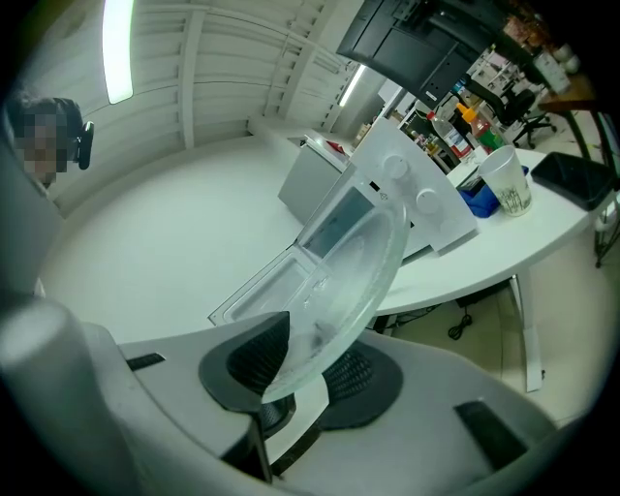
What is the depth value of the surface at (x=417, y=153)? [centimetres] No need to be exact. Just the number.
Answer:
17
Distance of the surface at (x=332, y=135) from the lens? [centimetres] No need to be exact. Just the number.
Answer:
280
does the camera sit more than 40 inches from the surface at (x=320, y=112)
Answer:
Yep.
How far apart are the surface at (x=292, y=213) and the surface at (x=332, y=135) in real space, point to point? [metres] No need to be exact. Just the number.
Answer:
2.73
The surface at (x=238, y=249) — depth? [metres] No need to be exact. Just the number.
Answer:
0.98
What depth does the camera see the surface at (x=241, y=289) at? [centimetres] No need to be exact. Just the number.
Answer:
39
